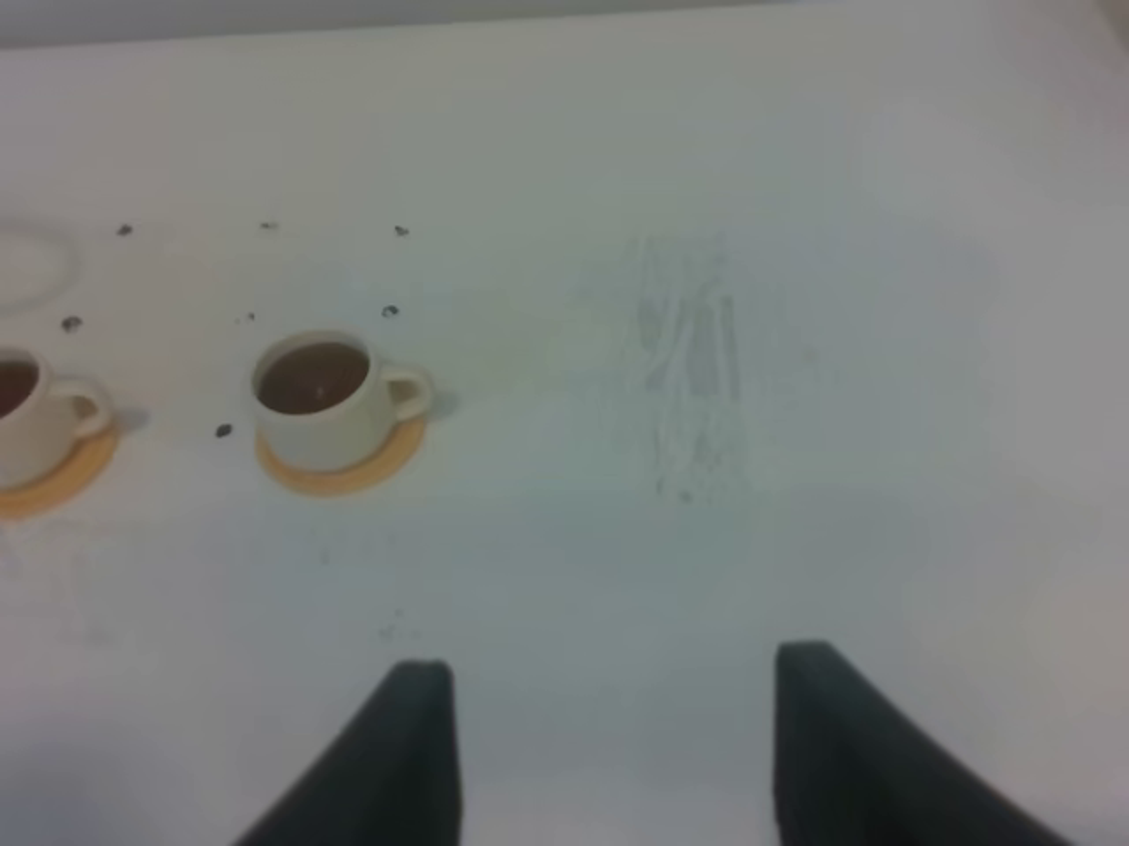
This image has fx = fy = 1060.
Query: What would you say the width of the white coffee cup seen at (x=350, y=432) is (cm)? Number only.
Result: 5.7
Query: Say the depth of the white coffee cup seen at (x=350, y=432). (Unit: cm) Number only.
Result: 42.9
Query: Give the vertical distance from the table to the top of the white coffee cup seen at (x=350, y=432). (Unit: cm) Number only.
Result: 4.0
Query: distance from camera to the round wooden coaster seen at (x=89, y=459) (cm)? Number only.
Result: 46.6
